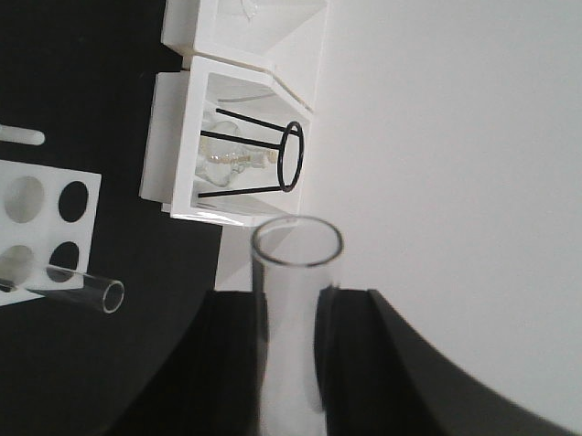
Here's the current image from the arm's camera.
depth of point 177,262 Its depth is about 58.0 cm.
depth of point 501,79 Its depth is about 56.9 cm.
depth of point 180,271 Its depth is about 59.3 cm.
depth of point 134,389 Its depth is about 53.0 cm.
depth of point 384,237 Its depth is about 61.2 cm.
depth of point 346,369 Its depth is about 8.5 cm.
